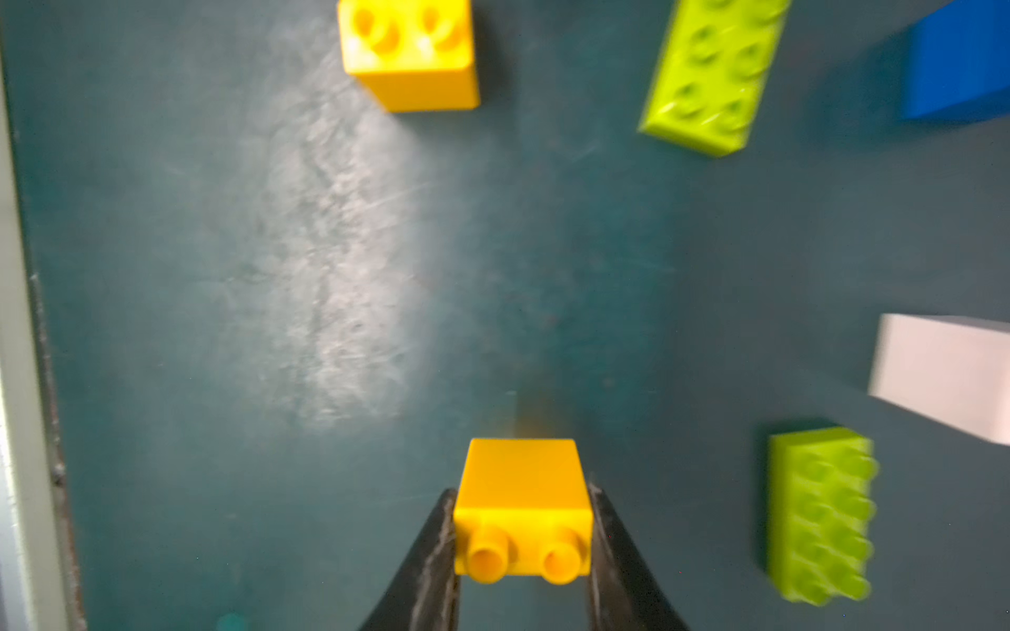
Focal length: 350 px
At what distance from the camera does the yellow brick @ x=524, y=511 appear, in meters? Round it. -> 0.08 meters.
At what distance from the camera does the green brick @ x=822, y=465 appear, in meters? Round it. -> 0.14 meters.
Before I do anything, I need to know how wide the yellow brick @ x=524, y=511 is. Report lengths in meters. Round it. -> 0.03 meters.
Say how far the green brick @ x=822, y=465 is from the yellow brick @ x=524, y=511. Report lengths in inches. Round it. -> 5 inches.
